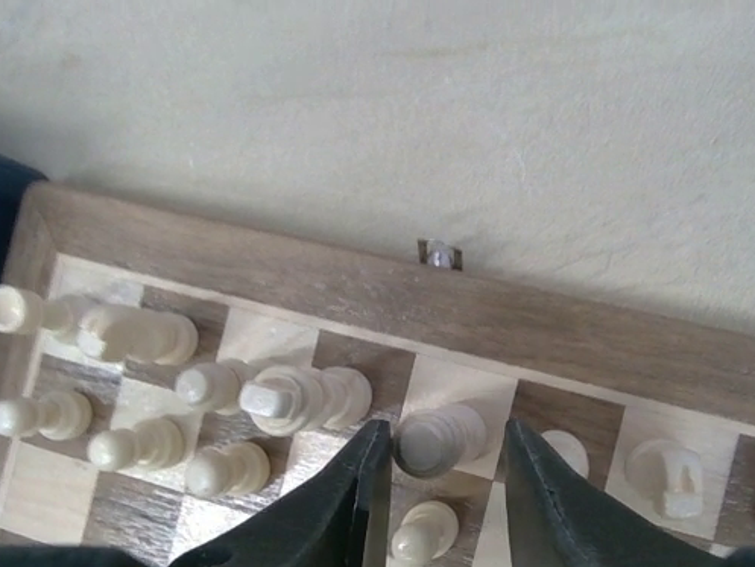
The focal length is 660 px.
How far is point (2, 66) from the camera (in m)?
0.252
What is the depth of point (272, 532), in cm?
8.3
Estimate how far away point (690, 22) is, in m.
0.208
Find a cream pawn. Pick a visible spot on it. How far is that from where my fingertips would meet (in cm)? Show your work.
Where the fingertips would meet: pixel (447, 434), depth ≈ 15.0 cm
Cream pawn: pixel (424, 532), depth ≈ 18.1 cm
Forward = object depth - fingertip depth = 18.1 - 15.0 = 3.1 cm
Right of the fingertips ≈ -0.7 cm
Down from the fingertips ≈ 3.0 cm
Straight-line distance = √(forward² + right² + down²) = √(3.1² + (-0.7)² + 3.0²) = 4.4 cm
